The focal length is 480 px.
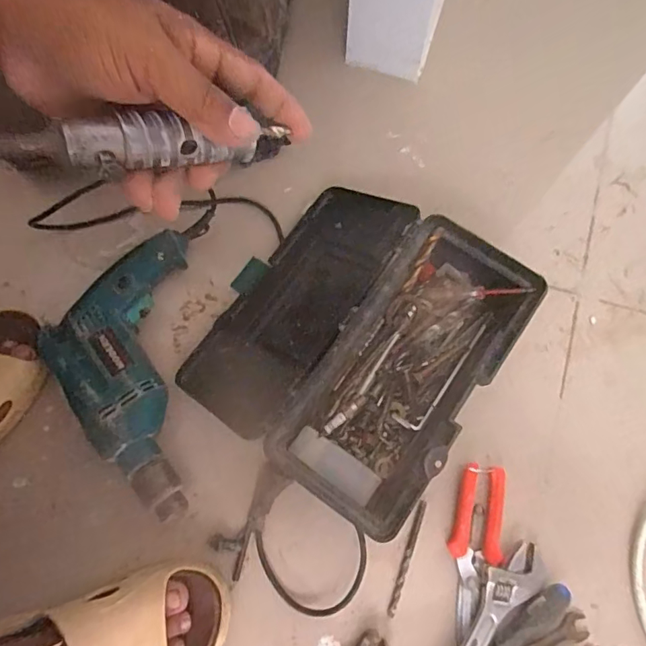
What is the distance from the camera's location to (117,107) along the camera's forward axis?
24.0 centimetres

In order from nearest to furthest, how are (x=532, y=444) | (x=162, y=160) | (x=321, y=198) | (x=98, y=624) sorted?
(x=162, y=160) < (x=98, y=624) < (x=532, y=444) < (x=321, y=198)

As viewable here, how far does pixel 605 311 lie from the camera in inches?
22.87

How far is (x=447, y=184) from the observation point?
63.7 cm

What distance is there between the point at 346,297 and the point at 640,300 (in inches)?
14.51

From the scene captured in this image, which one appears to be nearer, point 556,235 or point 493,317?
point 493,317

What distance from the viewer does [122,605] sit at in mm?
438

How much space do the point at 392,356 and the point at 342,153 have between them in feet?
0.961

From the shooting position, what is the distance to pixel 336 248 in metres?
0.554

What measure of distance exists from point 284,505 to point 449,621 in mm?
195

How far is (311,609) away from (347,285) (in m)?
0.329

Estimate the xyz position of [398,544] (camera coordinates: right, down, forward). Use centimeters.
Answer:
(7.8, 23.0, 50.2)

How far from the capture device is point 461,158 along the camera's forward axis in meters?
0.647

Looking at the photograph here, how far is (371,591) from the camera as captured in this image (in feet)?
1.614

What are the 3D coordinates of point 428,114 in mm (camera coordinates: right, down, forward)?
(147, -289, 672)

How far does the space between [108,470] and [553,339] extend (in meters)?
0.523

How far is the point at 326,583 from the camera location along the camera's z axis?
0.491m

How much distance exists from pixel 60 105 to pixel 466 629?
53.6cm

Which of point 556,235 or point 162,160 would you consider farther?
point 556,235

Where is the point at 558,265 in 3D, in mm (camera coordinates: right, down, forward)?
(291, -71, 599)

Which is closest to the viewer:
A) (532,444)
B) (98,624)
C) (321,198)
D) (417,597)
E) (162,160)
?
(162,160)

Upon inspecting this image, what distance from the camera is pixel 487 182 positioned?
0.638 meters

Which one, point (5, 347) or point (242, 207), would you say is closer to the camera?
point (5, 347)
